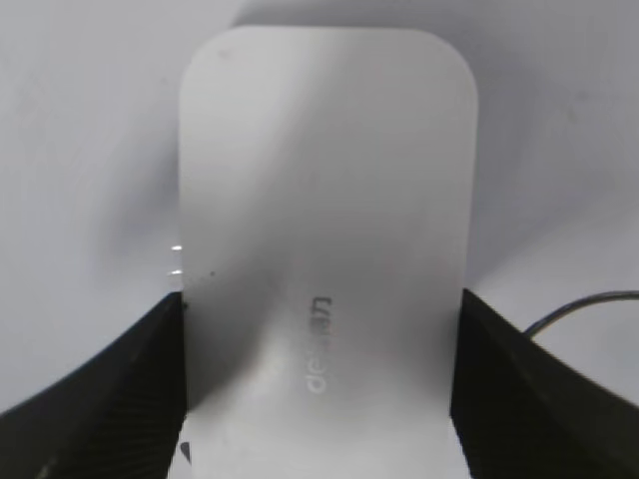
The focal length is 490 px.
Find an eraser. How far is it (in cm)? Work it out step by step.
Location: (324, 250)
Edge pixels: (182, 252), (465, 252)
Size in pixels = 465 - 182 = 283 px
Physical size ~ 6.1 cm
Depth = focal length * physical size / size in pixels = 490 * 6.1 / 283 = 10.6 cm
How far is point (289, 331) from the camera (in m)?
0.11
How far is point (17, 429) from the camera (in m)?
0.07
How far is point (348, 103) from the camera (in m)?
0.10
